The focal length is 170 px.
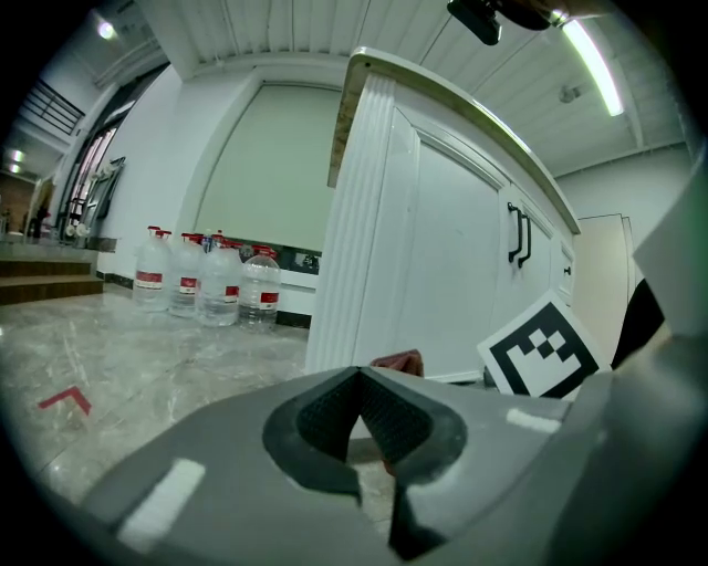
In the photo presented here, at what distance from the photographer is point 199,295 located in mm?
739

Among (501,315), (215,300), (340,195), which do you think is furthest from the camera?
(215,300)

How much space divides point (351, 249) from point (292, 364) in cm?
65.8

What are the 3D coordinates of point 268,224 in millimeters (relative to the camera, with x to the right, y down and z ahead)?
(-697, -478, 1218)

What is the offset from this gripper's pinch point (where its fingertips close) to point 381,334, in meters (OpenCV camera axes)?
(0.022, 0.005, 0.077)

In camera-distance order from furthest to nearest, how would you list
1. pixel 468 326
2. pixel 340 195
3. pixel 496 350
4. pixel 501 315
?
pixel 501 315, pixel 468 326, pixel 340 195, pixel 496 350

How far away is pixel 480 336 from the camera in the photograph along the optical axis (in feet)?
0.763

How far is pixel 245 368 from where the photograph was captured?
0.522 metres

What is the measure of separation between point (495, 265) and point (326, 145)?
5.676 ft

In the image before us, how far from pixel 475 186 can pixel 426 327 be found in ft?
0.828

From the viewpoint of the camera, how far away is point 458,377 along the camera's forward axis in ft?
0.720

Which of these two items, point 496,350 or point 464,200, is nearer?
point 496,350

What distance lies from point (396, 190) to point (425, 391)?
0.664 feet

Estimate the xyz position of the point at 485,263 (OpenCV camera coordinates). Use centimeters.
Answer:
(21.1, -3.3, 23.0)

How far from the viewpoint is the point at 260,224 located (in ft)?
3.951

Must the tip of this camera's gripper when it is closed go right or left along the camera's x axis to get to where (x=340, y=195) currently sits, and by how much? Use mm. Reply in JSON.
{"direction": "left", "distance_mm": 24}

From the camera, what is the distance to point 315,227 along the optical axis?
4.248 ft

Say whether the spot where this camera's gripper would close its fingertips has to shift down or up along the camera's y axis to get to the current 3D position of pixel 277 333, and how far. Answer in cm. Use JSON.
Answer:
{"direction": "down", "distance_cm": 24.0}

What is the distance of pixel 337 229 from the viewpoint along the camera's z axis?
17.0 centimetres

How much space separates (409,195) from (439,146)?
0.407 feet

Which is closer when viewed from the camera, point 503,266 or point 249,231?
point 503,266

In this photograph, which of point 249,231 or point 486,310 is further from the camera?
point 249,231

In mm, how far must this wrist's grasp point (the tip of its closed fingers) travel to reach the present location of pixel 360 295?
80

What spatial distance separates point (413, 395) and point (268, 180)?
1666 millimetres

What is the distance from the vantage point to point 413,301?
19.8 cm

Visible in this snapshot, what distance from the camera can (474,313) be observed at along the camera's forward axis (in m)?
0.226

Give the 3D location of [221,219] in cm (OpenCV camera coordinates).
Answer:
(-111.3, -54.4, 113.1)
